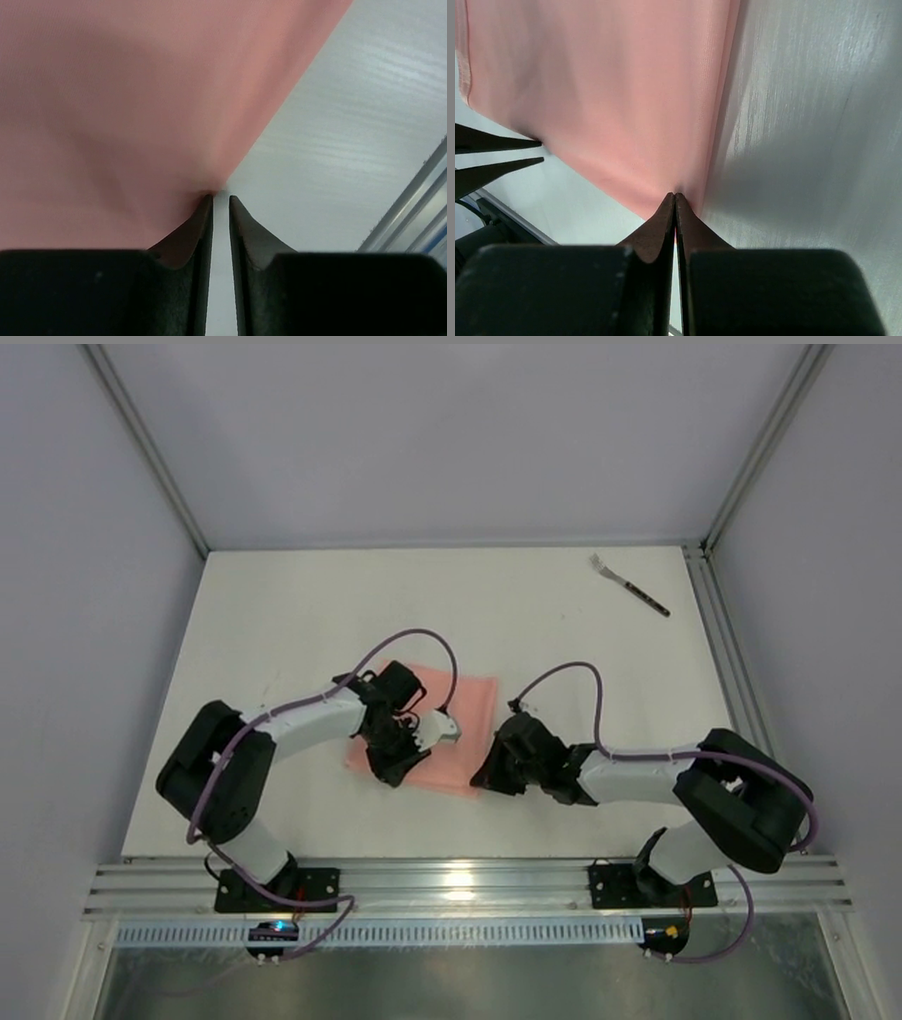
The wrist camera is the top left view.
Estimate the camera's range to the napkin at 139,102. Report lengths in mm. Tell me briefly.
Looking through the camera, the napkin at 139,102 is about 116 mm away.

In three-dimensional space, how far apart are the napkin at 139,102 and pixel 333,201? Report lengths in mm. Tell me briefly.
Pixel 333,201 lies at a distance from the napkin at 139,102 of about 130 mm.

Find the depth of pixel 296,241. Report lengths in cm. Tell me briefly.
From the lens, pixel 296,241 is about 19.1 cm away.

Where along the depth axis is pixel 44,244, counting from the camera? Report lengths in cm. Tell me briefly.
The camera sees pixel 44,244 at a depth of 14.4 cm.

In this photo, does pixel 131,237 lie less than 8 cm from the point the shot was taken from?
no

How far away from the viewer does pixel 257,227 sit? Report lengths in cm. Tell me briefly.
Relative to the camera, pixel 257,227 sits at a depth of 10.1 cm.

